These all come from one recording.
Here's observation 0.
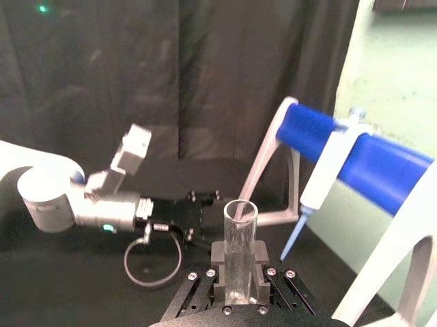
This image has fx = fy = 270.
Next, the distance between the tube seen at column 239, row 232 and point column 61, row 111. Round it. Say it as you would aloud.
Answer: seventy-one centimetres
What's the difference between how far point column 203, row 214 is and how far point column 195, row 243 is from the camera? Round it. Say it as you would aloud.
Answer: twenty-two centimetres
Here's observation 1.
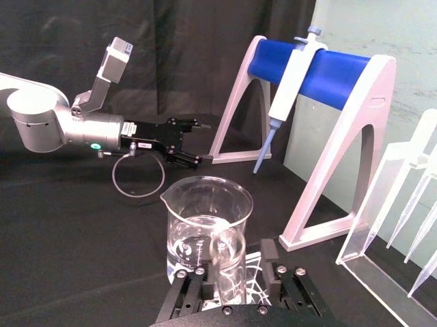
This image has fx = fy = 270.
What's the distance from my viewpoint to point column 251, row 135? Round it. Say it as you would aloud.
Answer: one hundred two centimetres
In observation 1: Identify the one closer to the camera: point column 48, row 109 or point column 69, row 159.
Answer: point column 48, row 109
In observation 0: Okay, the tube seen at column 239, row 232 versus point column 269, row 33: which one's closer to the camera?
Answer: the tube seen at column 239, row 232
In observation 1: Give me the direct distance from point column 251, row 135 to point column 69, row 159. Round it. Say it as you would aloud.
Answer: sixty-five centimetres
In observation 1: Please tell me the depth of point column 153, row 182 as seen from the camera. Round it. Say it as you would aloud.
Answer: fifty-one centimetres
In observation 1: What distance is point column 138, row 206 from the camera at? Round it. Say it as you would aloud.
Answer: forty-five centimetres
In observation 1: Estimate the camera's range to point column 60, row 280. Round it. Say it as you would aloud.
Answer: thirty-two centimetres
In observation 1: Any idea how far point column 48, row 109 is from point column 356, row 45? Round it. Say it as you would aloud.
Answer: seventy-seven centimetres
